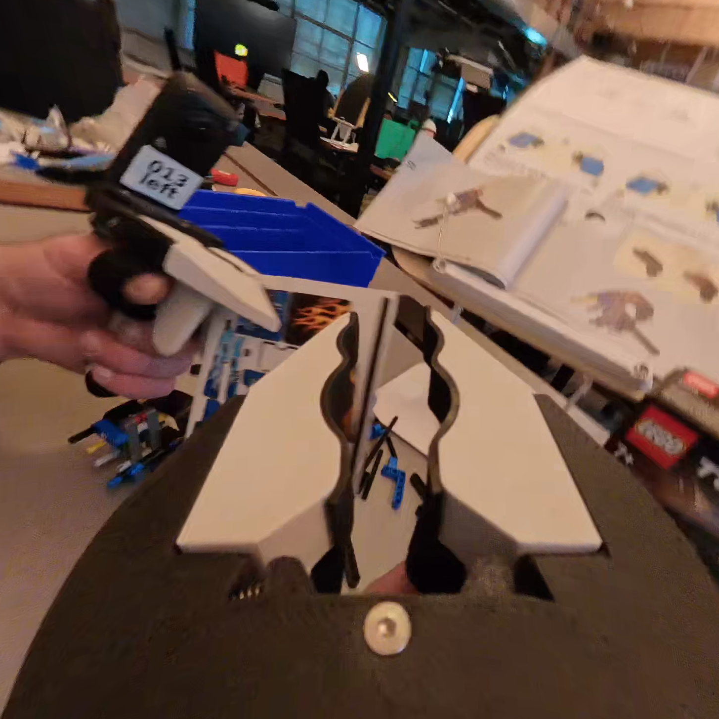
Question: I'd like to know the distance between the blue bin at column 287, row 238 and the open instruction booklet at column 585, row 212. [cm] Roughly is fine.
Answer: 50 centimeters

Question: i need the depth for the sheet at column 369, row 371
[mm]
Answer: 172 millimeters

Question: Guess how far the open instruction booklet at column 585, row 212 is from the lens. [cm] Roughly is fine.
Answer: 36 centimeters

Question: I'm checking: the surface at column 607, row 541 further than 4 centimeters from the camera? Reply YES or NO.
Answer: YES

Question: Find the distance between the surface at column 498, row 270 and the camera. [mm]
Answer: 345 millimeters

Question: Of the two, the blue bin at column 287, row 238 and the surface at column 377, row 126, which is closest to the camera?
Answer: the blue bin at column 287, row 238

